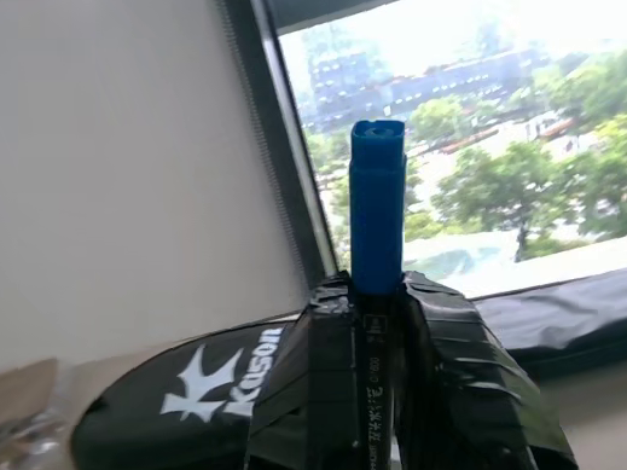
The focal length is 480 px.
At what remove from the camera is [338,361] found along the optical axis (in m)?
0.07

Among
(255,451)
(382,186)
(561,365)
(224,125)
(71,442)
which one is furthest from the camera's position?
(224,125)

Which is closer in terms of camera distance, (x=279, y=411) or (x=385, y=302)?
(x=279, y=411)

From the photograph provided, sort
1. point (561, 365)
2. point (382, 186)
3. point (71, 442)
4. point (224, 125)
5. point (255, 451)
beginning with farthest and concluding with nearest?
point (224, 125), point (71, 442), point (561, 365), point (382, 186), point (255, 451)

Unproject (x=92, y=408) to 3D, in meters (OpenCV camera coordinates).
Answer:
(-0.207, 0.163, 0.440)

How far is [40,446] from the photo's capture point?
0.43 metres

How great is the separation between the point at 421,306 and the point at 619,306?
332 millimetres

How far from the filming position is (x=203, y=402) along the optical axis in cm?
39.1

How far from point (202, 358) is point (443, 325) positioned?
0.43m

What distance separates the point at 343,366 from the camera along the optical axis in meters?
0.07

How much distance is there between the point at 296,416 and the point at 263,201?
0.66 meters

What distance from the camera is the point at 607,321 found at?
1.065ft

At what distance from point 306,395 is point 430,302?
30mm

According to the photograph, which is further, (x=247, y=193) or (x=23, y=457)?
(x=247, y=193)

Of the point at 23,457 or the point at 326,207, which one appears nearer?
the point at 23,457

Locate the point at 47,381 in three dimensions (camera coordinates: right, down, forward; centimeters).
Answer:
(-28.0, 15.4, 49.6)

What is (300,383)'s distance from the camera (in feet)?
0.21

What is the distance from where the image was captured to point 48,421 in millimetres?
444

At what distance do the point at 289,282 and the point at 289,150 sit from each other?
0.19m

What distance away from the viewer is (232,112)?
679mm

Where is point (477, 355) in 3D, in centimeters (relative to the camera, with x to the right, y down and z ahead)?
(2.3, 1.7, 6.6)

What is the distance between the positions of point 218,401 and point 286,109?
442 millimetres

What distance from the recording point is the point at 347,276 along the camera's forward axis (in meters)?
0.10
